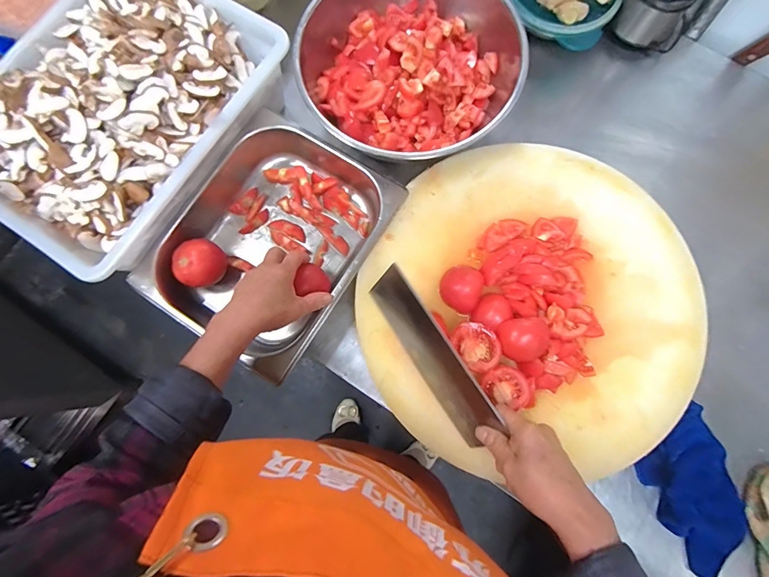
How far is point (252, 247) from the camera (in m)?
0.536
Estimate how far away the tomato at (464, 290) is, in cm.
51.0
